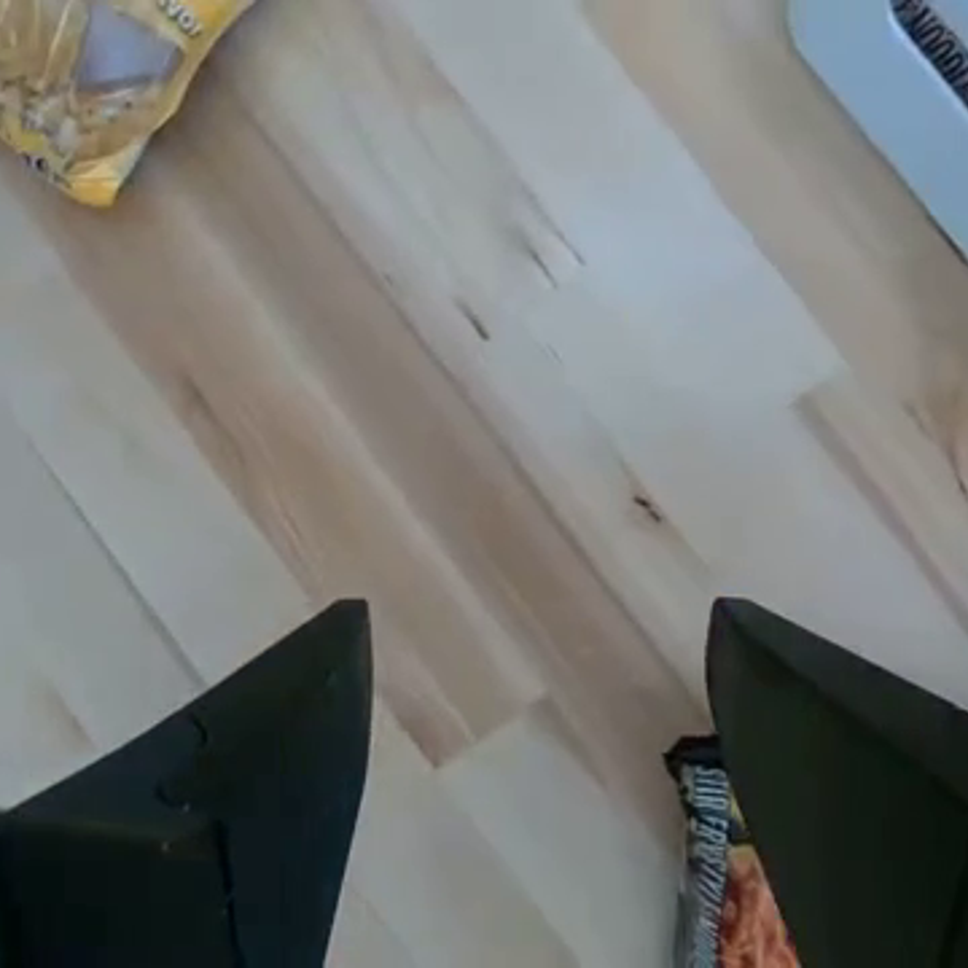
**Question:** From the wrist cam's point of view, where is the yellow packet located at <52, 68> relative to the gripper's aim, horizontally and vertically?
**Answer:** Shift it 128 millimetres to the left and 81 millimetres up.

**Question:** How far must you still advance to be level with the yellow packet located at <52, 68>?
**Answer:** About 176 millimetres.

